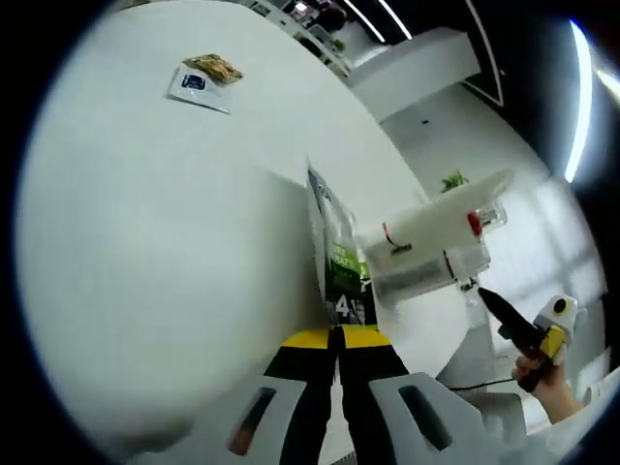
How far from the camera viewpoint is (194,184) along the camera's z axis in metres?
0.10

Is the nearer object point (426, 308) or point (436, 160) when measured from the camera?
point (426, 308)

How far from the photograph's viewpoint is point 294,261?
0.457 feet

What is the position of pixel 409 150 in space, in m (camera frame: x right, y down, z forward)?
(1.162, -1.301, 2.684)

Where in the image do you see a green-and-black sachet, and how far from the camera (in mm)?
[339, 263], 150 mm

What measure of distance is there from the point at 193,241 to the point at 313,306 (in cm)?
8.8

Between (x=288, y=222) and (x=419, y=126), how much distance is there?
10.974 ft

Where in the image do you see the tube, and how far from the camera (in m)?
(426, 228), 0.196 m

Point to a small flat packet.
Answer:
(205, 77)

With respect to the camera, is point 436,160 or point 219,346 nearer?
point 219,346

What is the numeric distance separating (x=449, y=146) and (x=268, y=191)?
3000 millimetres

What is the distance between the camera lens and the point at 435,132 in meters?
2.46

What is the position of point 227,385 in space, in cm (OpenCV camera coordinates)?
(-4.9, 6.9, 6.9)

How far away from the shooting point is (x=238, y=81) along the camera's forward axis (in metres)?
0.16

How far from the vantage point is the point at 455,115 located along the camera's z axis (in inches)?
90.20

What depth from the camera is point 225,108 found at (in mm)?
135

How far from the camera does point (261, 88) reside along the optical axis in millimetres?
194

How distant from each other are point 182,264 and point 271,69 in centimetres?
34.1

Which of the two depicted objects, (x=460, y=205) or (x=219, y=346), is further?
(x=460, y=205)

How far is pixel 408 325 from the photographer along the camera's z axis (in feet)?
0.81
